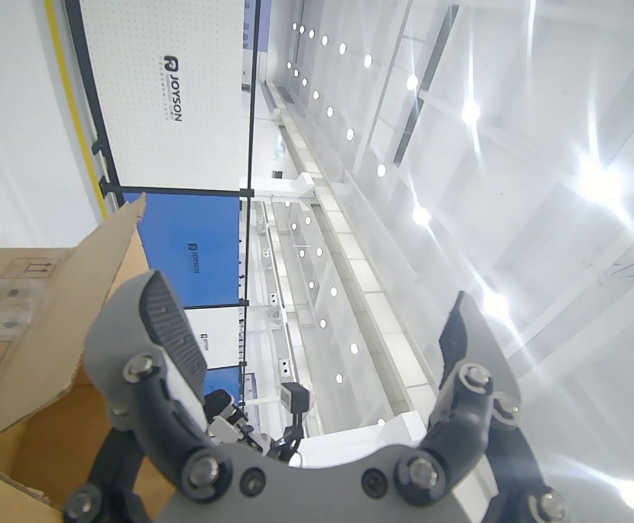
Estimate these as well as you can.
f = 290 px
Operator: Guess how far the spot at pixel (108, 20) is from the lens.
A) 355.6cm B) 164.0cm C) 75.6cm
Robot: B)
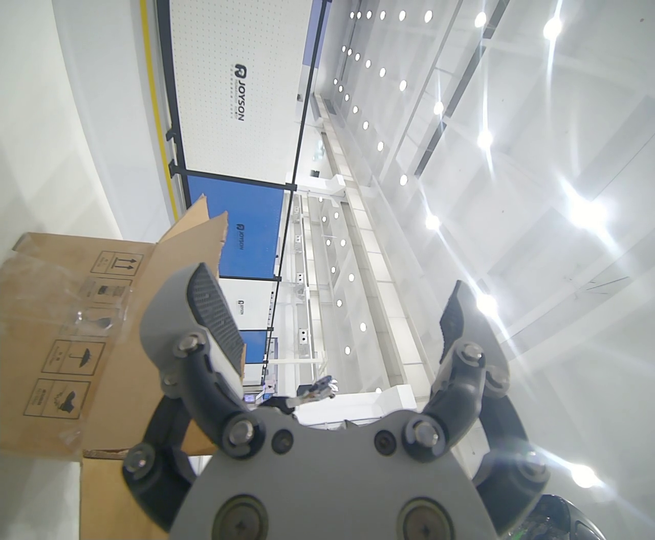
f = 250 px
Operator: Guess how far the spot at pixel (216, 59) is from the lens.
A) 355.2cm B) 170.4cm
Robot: B)
